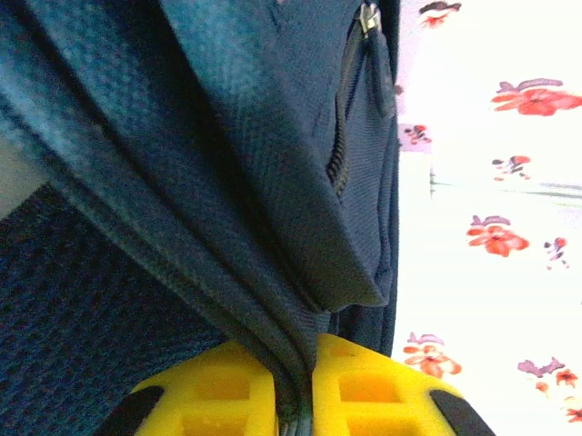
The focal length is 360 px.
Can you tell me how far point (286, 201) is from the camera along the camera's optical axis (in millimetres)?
74

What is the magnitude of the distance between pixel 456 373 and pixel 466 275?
191mm

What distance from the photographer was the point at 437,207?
0.784 m

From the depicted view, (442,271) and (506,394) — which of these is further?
(442,271)

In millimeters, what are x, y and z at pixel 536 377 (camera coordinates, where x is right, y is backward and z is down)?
(435, -628, 284)

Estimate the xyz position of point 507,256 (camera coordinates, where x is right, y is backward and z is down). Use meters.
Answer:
(0.431, -0.704, 0.077)

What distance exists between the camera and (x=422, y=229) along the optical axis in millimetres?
783

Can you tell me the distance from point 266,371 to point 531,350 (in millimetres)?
755

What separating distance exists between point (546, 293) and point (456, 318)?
6.52 inches

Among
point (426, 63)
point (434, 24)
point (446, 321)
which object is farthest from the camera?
point (446, 321)

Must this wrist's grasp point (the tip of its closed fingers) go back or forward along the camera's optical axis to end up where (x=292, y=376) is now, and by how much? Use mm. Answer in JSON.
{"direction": "back", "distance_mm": 22}

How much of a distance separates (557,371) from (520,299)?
0.424ft

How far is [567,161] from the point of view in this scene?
1.959 feet

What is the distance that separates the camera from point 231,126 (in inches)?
2.58

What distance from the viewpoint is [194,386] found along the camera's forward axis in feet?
0.210

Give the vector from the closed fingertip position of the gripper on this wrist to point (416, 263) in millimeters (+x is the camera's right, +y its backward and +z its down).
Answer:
(269, -669, 69)

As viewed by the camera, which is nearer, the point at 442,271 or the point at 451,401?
the point at 451,401

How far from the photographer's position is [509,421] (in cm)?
62.3

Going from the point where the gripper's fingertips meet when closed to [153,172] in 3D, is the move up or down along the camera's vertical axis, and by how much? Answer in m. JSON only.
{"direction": "up", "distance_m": 0.037}

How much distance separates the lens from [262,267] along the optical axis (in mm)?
69

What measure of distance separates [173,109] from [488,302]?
77.3 cm

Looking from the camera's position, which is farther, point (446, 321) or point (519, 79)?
point (446, 321)

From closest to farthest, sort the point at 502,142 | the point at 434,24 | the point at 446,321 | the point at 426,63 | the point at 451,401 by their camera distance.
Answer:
the point at 451,401, the point at 434,24, the point at 426,63, the point at 502,142, the point at 446,321

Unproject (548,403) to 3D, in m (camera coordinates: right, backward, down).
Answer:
(0.444, -0.611, 0.321)

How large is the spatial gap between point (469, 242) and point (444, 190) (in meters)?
0.127

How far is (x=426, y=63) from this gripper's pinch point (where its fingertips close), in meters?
0.474

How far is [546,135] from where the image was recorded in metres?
0.547
